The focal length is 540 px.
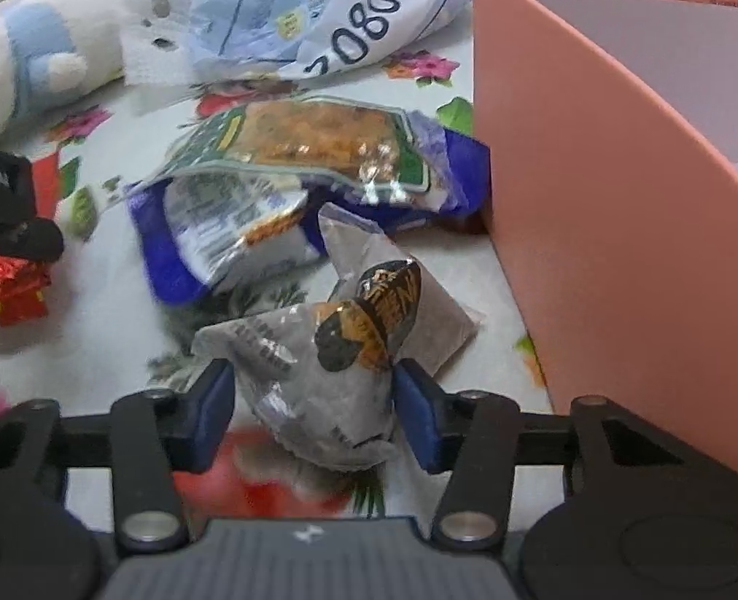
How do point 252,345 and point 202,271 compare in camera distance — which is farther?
point 202,271

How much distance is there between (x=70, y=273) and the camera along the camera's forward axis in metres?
0.239

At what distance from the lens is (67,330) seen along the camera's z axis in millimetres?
215

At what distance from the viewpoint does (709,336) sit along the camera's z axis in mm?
88

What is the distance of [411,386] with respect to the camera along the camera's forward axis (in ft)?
0.392

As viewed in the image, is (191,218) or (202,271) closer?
(202,271)

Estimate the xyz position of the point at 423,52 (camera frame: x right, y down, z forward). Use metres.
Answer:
(0.044, -0.185, 0.378)

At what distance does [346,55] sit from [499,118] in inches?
7.02

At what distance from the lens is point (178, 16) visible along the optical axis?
366mm

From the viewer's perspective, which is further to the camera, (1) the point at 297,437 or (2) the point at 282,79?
(2) the point at 282,79

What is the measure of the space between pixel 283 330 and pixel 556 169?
0.303ft

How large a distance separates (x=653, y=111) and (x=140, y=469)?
0.112 m

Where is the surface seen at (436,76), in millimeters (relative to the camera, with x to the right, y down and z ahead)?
(50, -154, 354)

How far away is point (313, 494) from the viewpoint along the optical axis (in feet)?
0.548

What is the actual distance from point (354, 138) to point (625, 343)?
0.545 ft

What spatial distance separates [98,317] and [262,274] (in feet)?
0.257

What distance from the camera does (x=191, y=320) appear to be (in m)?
0.219

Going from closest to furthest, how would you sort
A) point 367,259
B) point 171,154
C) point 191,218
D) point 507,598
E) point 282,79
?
1. point 507,598
2. point 367,259
3. point 191,218
4. point 171,154
5. point 282,79

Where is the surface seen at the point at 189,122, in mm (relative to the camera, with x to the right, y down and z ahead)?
(-116, -115, 324)

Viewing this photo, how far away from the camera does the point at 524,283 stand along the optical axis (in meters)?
0.201

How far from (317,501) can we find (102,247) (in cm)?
17.2

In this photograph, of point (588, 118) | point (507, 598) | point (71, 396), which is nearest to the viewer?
point (507, 598)

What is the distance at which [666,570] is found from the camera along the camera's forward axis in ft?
0.160
